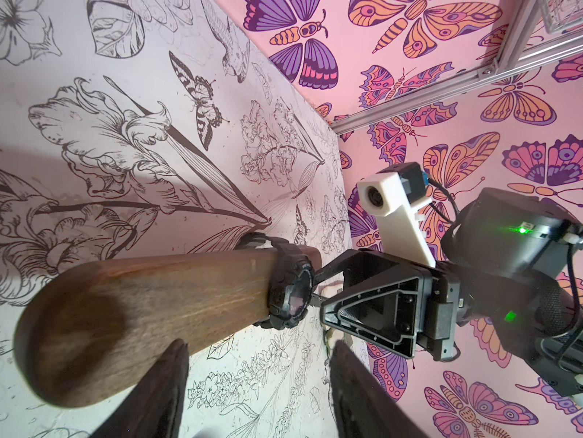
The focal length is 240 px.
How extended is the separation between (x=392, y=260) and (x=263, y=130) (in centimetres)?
26.3

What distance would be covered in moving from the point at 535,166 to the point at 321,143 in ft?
1.563

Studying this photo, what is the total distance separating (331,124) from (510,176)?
46.2 centimetres

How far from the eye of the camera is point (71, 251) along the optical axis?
141 millimetres

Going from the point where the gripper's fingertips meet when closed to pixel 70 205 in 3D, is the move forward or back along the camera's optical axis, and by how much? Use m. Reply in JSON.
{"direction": "forward", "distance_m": 0.048}

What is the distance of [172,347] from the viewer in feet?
0.266

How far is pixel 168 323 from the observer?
108mm

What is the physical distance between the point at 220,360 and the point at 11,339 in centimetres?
16.7

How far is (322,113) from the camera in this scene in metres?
0.740

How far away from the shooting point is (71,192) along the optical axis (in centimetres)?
14.4

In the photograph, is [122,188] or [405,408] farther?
[405,408]

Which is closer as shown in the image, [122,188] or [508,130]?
[122,188]

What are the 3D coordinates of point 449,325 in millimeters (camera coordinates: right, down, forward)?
(121, 77, 210)

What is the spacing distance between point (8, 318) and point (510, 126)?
0.892 m

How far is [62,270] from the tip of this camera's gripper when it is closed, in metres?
0.137

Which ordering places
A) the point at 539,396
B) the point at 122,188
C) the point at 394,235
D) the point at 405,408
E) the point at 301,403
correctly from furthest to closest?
the point at 405,408
the point at 539,396
the point at 301,403
the point at 394,235
the point at 122,188

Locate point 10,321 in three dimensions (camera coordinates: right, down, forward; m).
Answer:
(-0.149, 0.051, 0.113)

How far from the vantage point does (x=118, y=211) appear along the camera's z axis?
170mm

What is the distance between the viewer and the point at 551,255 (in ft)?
0.756

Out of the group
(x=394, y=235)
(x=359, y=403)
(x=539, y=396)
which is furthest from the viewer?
(x=539, y=396)

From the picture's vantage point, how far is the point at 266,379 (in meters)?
0.303

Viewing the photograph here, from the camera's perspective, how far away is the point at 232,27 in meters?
0.346

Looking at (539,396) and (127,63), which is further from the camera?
(539,396)

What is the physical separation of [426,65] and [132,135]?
2.250 ft

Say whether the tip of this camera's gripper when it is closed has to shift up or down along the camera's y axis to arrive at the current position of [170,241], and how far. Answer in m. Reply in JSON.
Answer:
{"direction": "up", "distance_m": 0.031}

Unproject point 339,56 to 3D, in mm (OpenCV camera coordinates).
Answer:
(97, -321, 526)

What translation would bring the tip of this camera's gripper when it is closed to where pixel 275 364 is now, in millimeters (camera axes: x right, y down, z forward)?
(-11, 131, 232)
